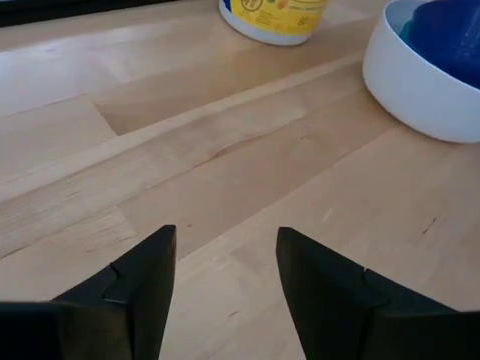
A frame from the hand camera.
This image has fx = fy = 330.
To find the white bowl @ (447, 109) in a copy of this photo flipped top-to-bottom, should you look on the left or right? Answer: right
If this picture were projected onto a translucent screen, which side would the dark blue bowl @ (460, 29) be on for someone watching from behind it: left or right? Answer: left
